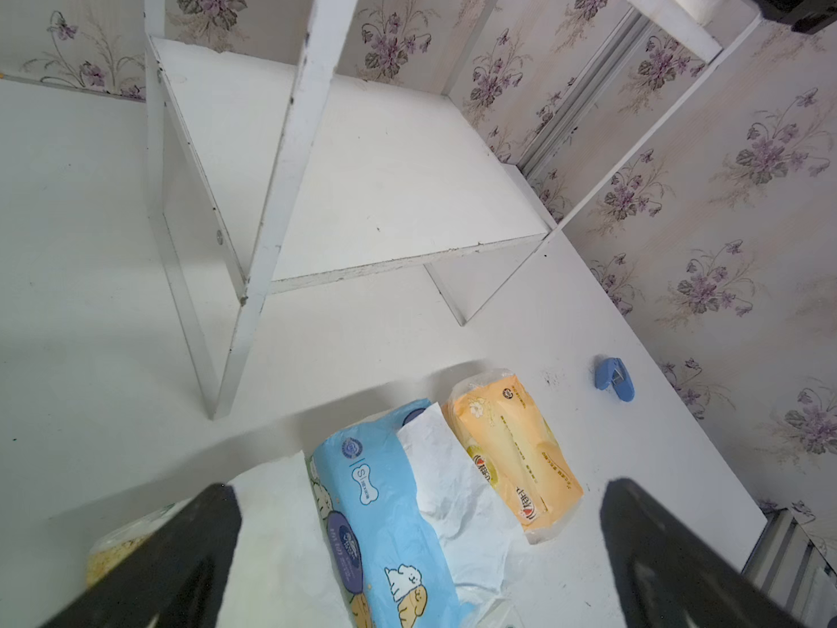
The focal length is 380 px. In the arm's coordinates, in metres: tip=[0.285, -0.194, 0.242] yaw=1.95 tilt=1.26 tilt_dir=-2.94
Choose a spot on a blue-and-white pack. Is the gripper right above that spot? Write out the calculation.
Blue-and-white pack: pixel (387, 553)
Spot straight below the gripper: (266, 592)
Error right in the picture ≈ 0.066 m
Error up in the picture ≈ 0.021 m
Picture right, in the arm's axes = (cos(yaw), sin(yaw)) = (cos(1.95), sin(1.95)) = (-0.370, 0.929)
Picture up, in the arm's axes = (-sin(yaw), cos(yaw)) = (-0.929, -0.370)
Move = error right × picture right + error up × picture up = 0.066 × (-0.370, 0.929) + 0.021 × (-0.929, -0.370) = (-0.044, 0.054) m
Target = tip + move = (0.285, -0.194) + (-0.044, 0.054) = (0.241, -0.140) m
Distance to move = √((-0.044)² + 0.054²) = 0.070 m
Lined up (within 0.02 m)? 0.070 ≥ 0.02, so no
